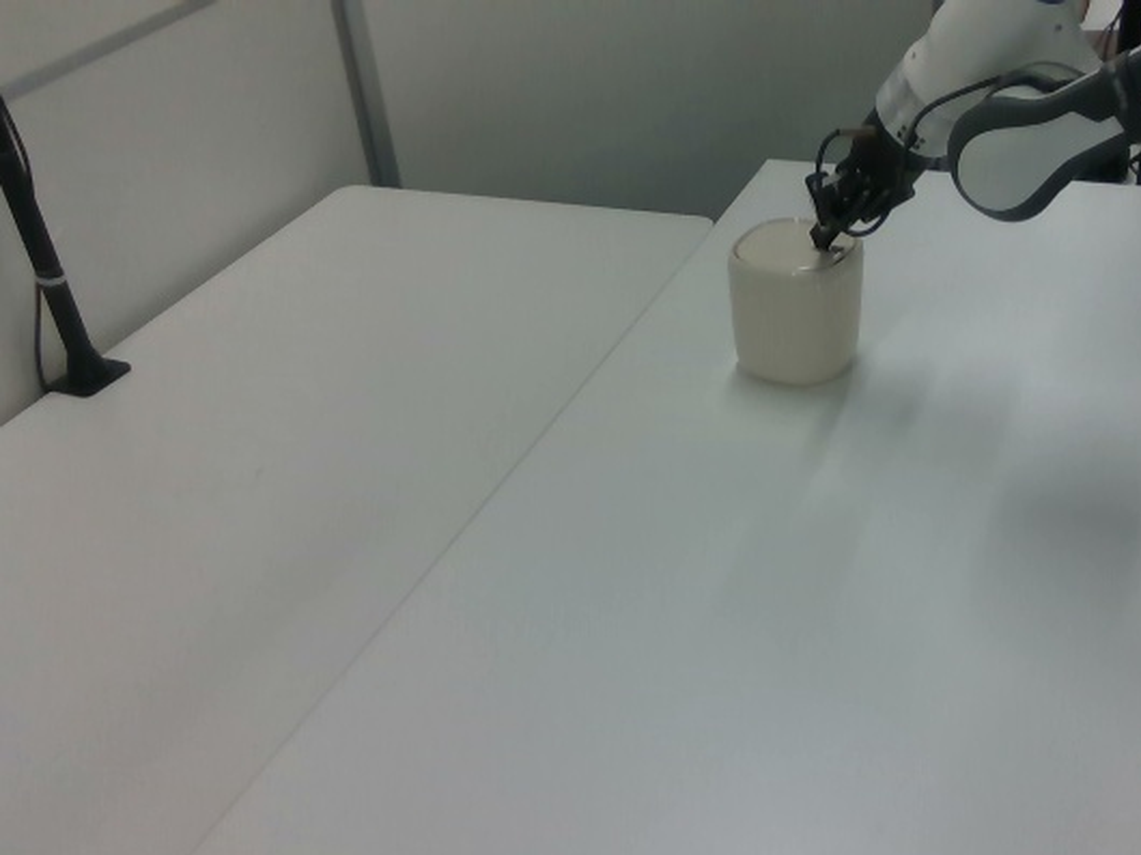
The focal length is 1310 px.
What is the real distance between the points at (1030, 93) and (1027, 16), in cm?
6.3
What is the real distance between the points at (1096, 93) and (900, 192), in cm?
33.5
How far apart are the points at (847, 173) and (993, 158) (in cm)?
22.9
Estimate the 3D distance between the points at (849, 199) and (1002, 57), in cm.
22.9
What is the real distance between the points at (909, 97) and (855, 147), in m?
0.092
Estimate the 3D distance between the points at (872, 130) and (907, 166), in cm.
4.6
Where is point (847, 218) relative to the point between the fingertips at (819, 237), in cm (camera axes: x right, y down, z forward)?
2.4, -1.1, -3.8
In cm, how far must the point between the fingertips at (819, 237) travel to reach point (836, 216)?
5.4
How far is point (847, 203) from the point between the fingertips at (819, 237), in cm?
6.9
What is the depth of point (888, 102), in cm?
116.9
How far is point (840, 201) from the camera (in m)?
1.289
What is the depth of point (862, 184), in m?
1.254
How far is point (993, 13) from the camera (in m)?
1.057
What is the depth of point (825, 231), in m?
1.327
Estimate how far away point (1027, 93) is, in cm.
104.8
